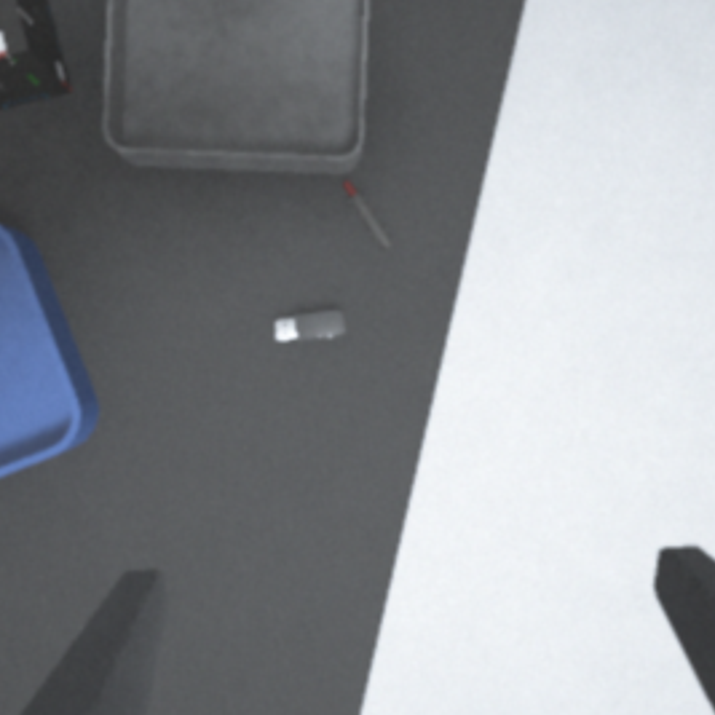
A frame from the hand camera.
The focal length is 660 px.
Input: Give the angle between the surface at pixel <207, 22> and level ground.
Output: 0 degrees
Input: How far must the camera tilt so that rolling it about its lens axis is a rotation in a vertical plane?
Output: 87 degrees
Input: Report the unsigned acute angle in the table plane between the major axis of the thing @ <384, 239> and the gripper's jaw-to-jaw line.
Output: 59 degrees
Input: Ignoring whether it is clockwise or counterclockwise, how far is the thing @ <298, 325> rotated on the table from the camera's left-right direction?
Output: 7 degrees
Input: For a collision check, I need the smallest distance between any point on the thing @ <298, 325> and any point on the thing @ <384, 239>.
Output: 5 centimetres
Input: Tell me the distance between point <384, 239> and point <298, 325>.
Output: 8 centimetres
